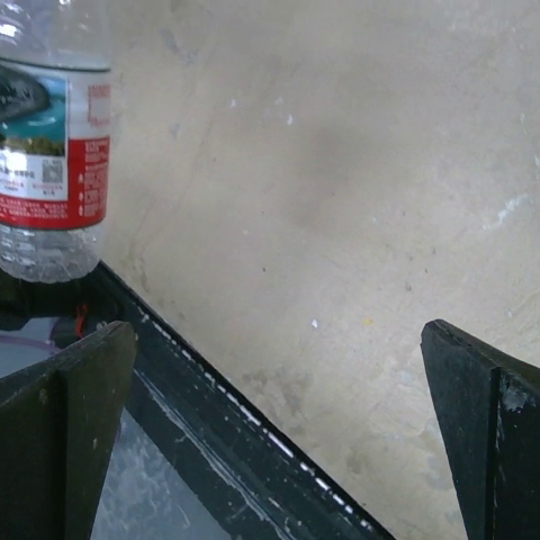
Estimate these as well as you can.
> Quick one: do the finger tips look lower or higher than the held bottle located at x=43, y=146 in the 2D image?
Lower.
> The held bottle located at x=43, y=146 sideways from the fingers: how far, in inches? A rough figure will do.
Left: 5 inches.
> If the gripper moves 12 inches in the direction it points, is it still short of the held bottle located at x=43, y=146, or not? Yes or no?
No.
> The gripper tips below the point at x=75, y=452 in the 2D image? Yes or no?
No.
